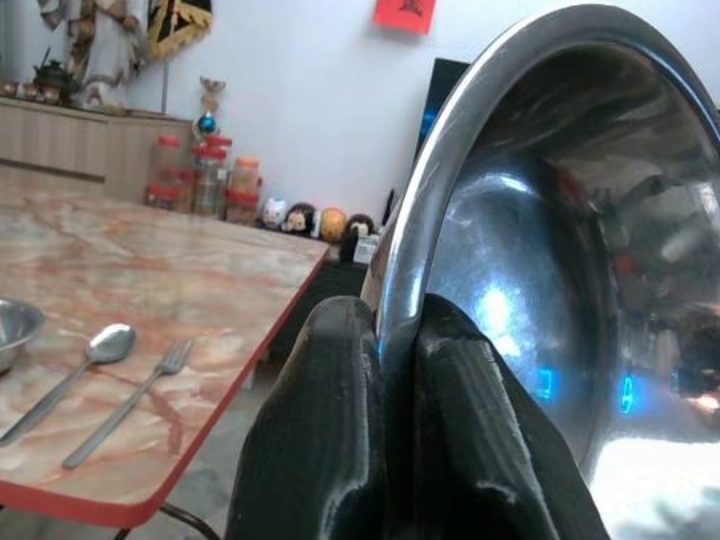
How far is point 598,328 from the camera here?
0.610 ft

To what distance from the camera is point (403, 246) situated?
0.08 metres

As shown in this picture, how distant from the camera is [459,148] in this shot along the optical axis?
86 mm

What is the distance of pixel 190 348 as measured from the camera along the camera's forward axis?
0.55m

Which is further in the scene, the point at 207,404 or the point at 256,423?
the point at 207,404

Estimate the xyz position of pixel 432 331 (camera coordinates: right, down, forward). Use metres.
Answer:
(0.011, 0.009, 0.079)

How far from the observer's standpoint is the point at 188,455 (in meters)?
0.40

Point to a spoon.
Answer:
(72, 378)

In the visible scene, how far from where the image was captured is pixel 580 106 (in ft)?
0.47

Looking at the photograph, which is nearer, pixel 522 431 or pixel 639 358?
pixel 522 431

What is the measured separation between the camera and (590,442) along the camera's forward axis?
183 mm

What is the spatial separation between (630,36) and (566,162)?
0.150 feet

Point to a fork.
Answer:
(131, 398)

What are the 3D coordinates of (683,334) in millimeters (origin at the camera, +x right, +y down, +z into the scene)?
(109, 22, 186)

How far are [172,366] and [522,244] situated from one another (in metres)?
0.42

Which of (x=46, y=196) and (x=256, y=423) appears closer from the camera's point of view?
(x=256, y=423)

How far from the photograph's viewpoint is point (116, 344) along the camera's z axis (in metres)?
0.50

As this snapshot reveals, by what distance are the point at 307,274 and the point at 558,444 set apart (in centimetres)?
87.4
